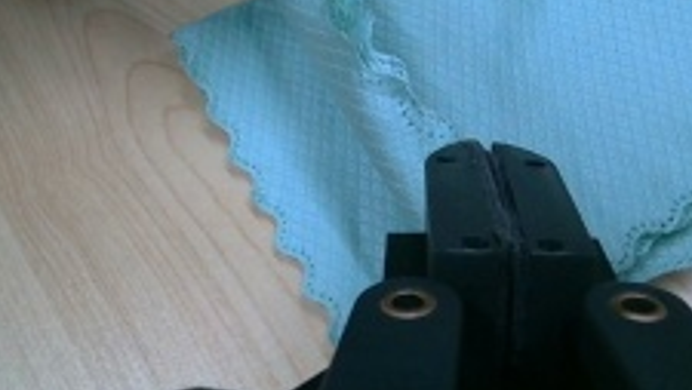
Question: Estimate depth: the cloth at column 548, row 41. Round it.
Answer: Roughly 15 cm from the viewpoint.

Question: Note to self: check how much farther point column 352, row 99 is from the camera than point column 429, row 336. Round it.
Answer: About 9 cm further away.

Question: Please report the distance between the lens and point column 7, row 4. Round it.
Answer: Roughly 22 cm from the viewpoint.

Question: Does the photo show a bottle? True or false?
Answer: false

